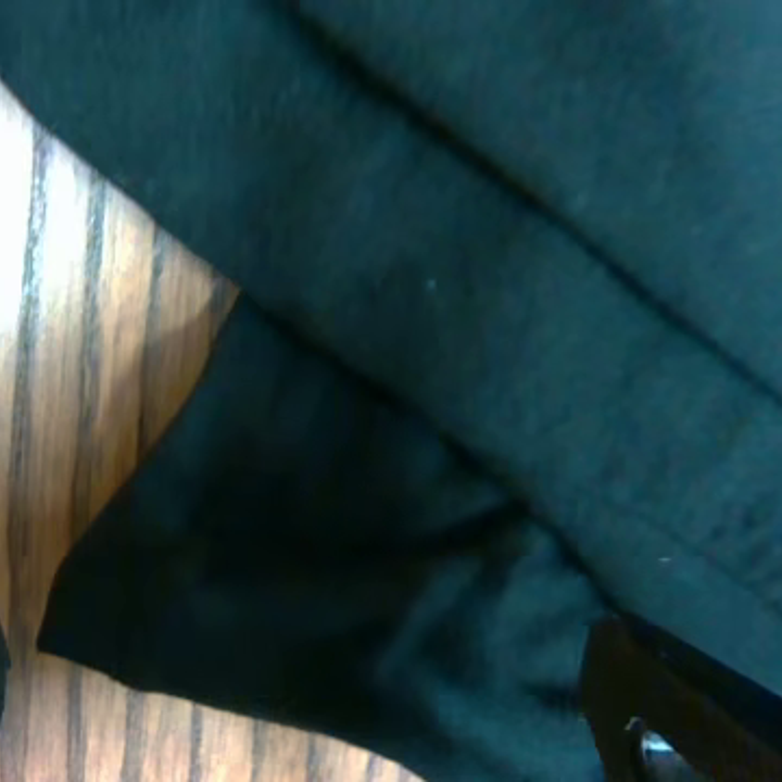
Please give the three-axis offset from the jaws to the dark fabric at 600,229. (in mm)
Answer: Right 46 millimeters, then up 49 millimeters, then forward 34 millimeters.
